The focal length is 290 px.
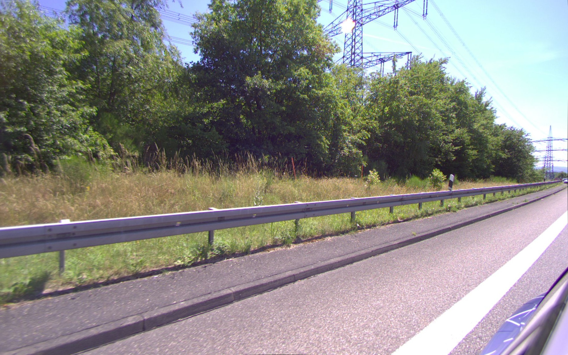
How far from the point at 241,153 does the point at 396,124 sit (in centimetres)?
1645

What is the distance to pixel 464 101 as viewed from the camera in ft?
109

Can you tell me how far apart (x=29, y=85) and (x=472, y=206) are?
640 inches

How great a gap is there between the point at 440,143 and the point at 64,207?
1171 inches

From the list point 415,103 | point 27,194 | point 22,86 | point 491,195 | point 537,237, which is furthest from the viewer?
point 415,103

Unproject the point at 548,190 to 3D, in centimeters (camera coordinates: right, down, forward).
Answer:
(2275, 132, 2487)

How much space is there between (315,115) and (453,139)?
21471 mm

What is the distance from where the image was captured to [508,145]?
4647cm

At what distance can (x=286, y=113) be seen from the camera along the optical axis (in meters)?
16.8

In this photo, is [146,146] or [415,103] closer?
[146,146]

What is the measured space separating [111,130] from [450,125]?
29862mm

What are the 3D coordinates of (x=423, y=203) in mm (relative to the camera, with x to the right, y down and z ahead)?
(4910, 983, 10050)

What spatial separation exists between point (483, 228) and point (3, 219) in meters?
11.0

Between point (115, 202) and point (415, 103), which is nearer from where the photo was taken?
point (115, 202)

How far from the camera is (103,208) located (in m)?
6.52

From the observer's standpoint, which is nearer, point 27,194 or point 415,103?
point 27,194

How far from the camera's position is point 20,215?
5.33m

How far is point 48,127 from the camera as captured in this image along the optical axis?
8564 mm

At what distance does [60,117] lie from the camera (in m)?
8.65

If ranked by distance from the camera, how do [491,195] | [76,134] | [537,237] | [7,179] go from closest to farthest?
[537,237] → [7,179] → [76,134] → [491,195]

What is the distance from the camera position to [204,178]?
9559mm

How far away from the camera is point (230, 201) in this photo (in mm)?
8375

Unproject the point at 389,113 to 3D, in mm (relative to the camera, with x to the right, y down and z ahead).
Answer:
(8996, -4822, 24233)
